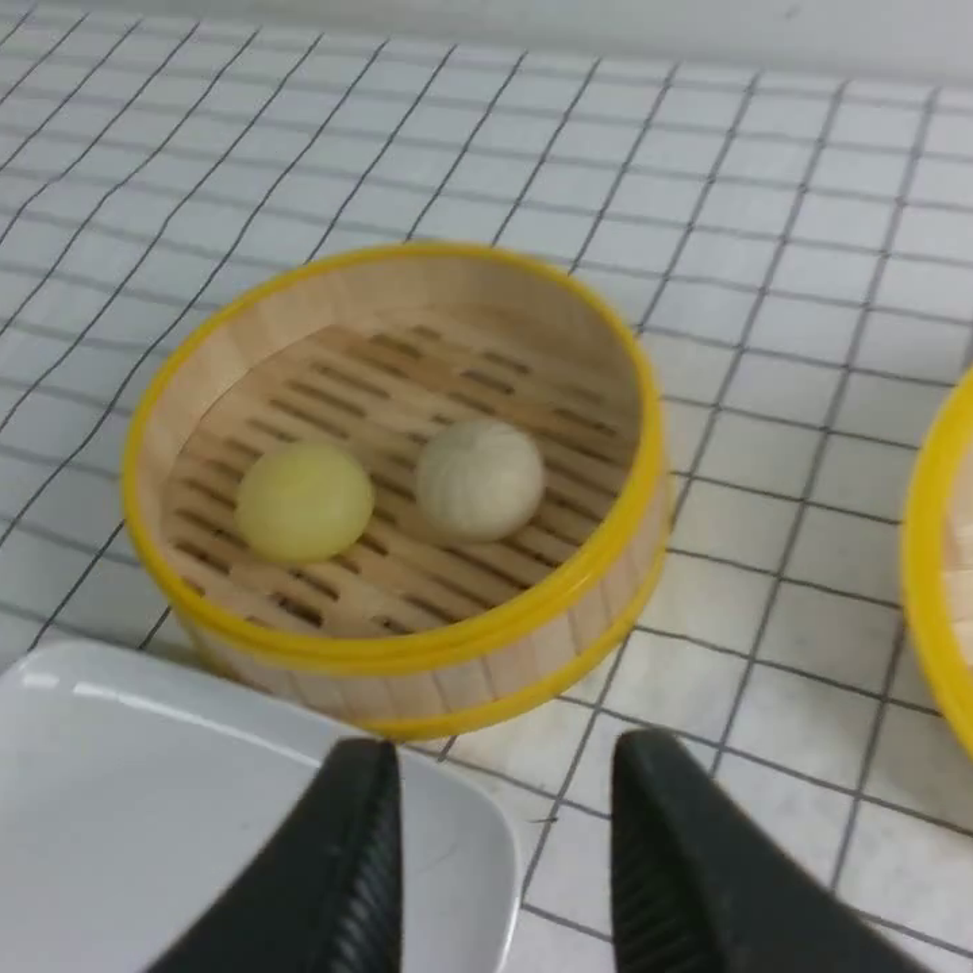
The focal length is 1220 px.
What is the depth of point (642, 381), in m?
0.494
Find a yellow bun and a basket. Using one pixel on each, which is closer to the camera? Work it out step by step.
Yellow bun: at (303, 495), depth ≈ 49.1 cm
Basket: at (423, 637), depth ≈ 42.7 cm
Depths: 42.7 < 49.1
Closer to the camera: basket
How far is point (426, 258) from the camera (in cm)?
56.8
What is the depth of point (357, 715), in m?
0.467
